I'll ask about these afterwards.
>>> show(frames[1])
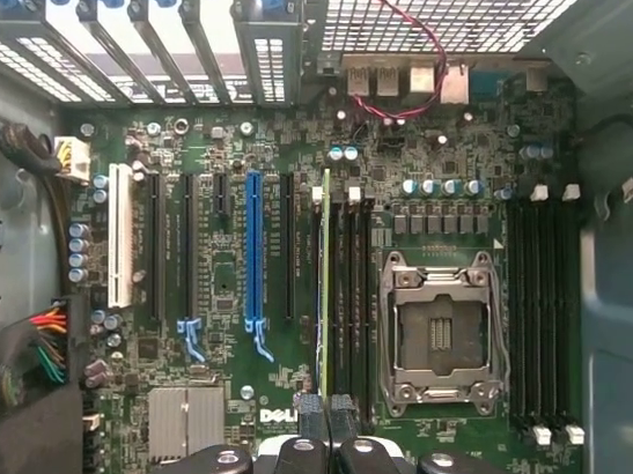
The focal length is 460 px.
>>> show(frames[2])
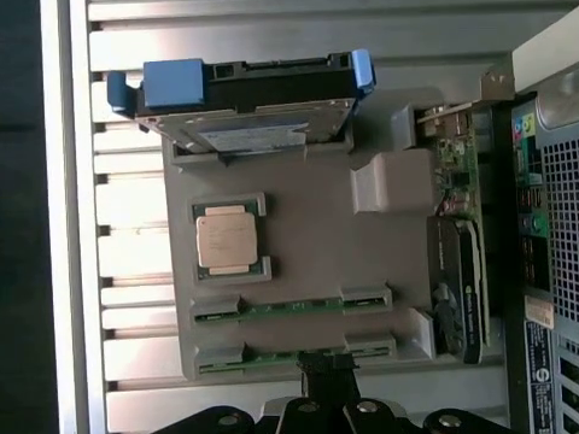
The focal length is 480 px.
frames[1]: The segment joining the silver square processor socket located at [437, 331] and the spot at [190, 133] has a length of 8 inches.
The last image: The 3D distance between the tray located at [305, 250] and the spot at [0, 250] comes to 45 inches.
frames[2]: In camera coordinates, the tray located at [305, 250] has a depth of 14 inches.
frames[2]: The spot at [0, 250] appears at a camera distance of 48 inches.
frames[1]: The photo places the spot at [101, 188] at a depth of 11 inches.
